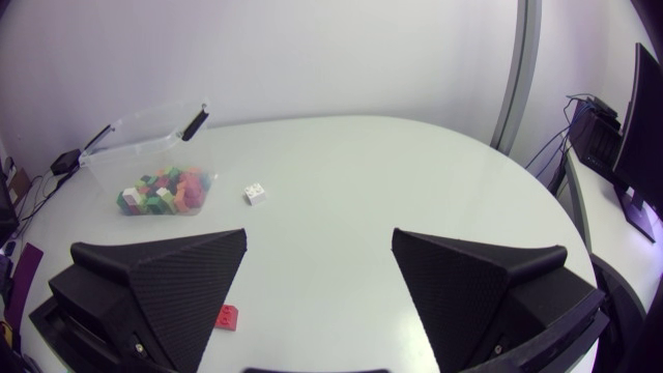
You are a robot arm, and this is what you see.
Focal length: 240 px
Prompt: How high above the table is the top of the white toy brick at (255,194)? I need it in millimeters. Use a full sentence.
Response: The top of the white toy brick at (255,194) is 23mm above the table.

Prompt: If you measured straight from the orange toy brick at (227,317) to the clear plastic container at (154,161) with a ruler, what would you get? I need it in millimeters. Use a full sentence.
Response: The orange toy brick at (227,317) and the clear plastic container at (154,161) sit about 259mm from each other.

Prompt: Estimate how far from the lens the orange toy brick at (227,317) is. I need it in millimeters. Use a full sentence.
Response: Judging by eye, the orange toy brick at (227,317) is 238mm from the camera.

